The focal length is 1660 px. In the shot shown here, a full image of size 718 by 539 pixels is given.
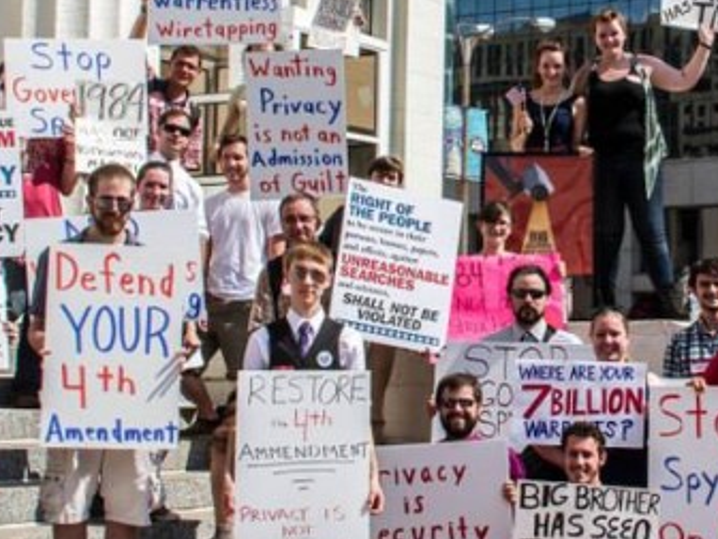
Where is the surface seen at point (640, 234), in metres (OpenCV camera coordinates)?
(1.99, -0.24, 11.69)

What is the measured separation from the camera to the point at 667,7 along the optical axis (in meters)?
11.8

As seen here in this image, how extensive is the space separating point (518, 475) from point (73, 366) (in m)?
2.36

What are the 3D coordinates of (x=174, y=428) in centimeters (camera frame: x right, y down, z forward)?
(-84, 74, 805)

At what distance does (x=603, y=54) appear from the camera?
11225mm

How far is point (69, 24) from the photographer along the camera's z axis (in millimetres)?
15090

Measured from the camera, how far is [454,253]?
377 inches

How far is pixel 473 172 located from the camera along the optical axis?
78261 mm

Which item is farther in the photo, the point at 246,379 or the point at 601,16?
the point at 601,16

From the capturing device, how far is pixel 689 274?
1033 cm

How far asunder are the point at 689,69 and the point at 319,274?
4.20m

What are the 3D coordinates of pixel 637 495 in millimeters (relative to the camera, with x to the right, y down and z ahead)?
(1395, 1132, 8303)

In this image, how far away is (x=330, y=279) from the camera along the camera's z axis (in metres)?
8.57

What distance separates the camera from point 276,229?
1109cm

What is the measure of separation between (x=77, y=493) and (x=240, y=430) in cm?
79

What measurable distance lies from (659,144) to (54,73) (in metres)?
4.25

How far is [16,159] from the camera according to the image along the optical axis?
33.1 feet

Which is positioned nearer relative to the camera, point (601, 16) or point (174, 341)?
point (174, 341)

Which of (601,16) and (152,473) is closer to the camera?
(152,473)

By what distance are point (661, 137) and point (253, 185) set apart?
296 centimetres

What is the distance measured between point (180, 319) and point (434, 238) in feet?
6.13
